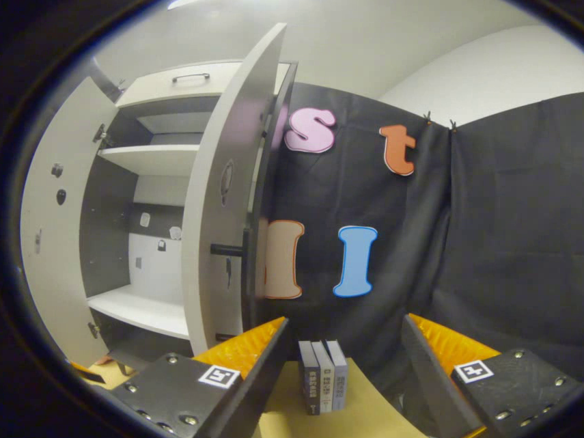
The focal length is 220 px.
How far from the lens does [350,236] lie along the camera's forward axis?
30.01 inches

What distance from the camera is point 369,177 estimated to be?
765 millimetres

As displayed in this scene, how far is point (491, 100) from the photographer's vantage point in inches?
21.39

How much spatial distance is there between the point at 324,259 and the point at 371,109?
0.736m

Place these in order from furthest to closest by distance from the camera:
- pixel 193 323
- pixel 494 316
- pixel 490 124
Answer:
1. pixel 490 124
2. pixel 494 316
3. pixel 193 323

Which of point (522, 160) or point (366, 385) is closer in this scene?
point (522, 160)

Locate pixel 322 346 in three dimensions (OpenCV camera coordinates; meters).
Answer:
(0.067, 0.422, 0.537)

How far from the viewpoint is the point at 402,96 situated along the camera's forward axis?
4.077 ft

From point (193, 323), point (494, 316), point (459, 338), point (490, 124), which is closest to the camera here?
point (459, 338)

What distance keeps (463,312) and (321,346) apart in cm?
54.7

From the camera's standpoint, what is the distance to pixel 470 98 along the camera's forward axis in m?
0.670

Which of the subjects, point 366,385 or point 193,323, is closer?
point 193,323

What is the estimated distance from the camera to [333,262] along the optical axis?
0.764m

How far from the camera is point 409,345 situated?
0.104m

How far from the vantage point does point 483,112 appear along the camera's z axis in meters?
0.598

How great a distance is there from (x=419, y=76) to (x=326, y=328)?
1886 millimetres

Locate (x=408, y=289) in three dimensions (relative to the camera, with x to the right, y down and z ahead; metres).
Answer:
(0.453, 0.321, 0.732)

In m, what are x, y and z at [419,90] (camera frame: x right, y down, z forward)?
(0.797, -1.042, 1.072)

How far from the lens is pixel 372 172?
30.13 inches

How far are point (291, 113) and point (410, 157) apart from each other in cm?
53.0

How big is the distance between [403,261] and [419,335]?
741 mm

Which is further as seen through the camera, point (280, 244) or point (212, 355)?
point (280, 244)

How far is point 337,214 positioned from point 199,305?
2.172ft
